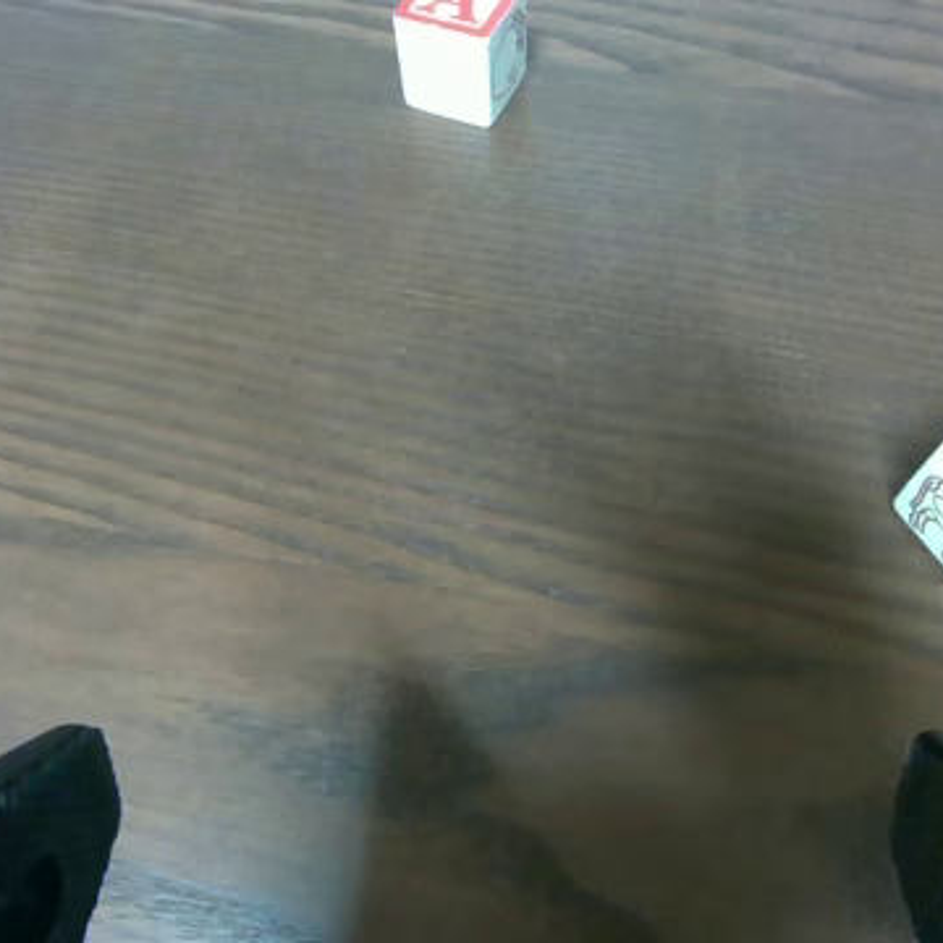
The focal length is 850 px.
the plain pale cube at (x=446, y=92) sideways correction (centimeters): left: 1.4
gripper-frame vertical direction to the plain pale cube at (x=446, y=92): up
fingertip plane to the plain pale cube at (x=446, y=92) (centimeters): 20.8
